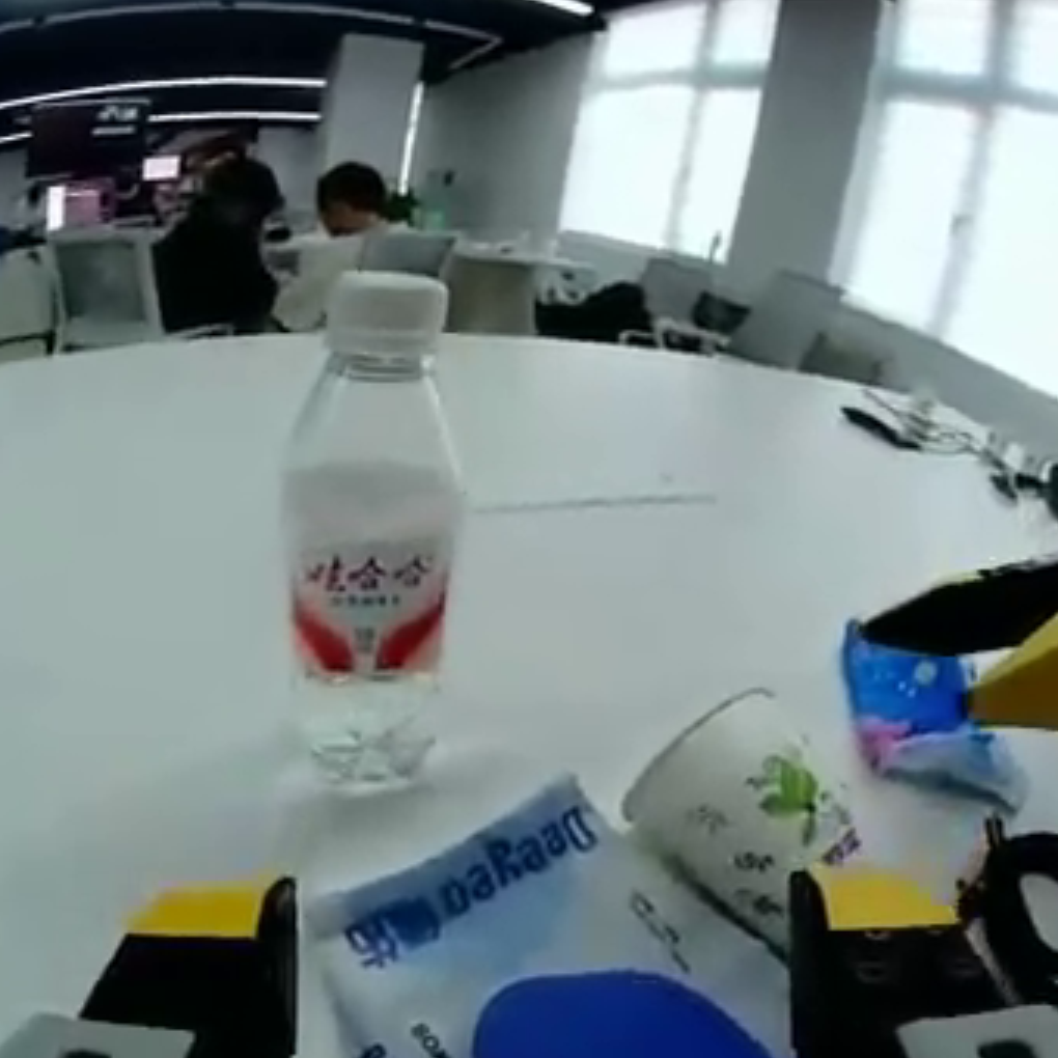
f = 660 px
(1) I'm curious how wide the bottle near (371, 471) is. Measure in inches. Just the number.
Solution: 1.9
(2) Tell me how far it is between the blue-and-white wipes pack near (564, 1031) and the bottle near (371, 471). Measure in inches. Just the number.
Solution: 6.5
(3) What's the distance between the paper cup near (739, 807) and the blue packet near (916, 735), in inches? Just the number.
Solution: 6.3
(4) Now determine: the blue-and-white wipes pack near (564, 1031) or the paper cup near (739, 807), which is farther from the camera?
Solution: paper cup
